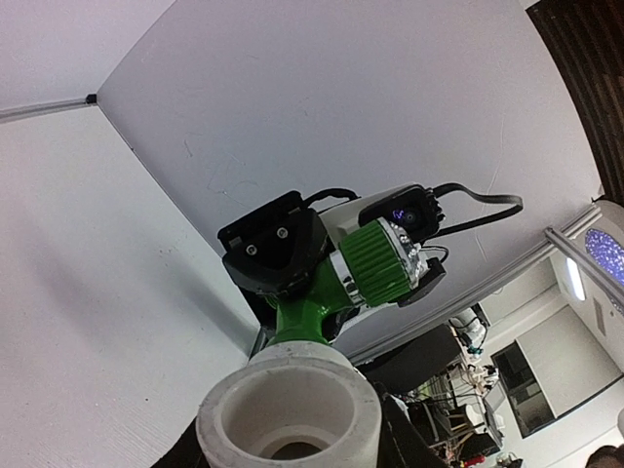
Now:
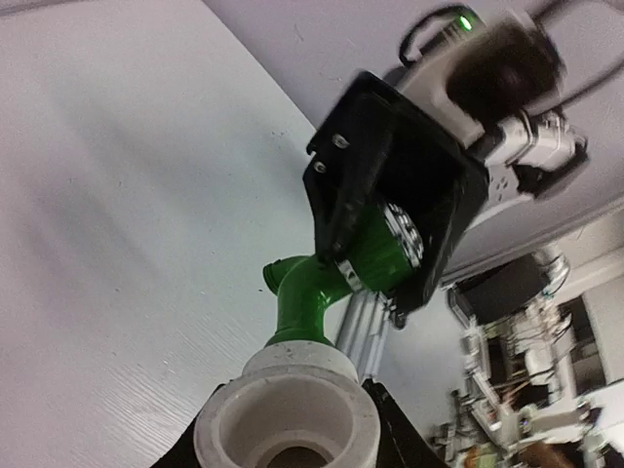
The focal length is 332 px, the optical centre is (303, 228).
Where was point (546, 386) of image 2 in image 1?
[488, 435]
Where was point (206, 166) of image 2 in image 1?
[97, 292]
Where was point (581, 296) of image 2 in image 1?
[516, 342]
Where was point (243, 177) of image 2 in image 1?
[130, 300]
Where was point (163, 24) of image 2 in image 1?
[64, 148]
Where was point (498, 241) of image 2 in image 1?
[390, 327]
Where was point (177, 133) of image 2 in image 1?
[72, 263]
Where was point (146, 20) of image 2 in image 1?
[50, 145]
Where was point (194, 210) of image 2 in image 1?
[87, 334]
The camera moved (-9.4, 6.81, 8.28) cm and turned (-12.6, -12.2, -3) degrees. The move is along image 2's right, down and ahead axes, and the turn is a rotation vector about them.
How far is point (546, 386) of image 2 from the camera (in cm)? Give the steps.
Same point in image 1: (488, 435)
Lens distortion: too large to triangulate
Estimated depth ≈ 293.0 cm
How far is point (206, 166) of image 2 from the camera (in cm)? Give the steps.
Same point in image 1: (97, 292)
Lens distortion: too large to triangulate
Estimated depth ≈ 45.5 cm
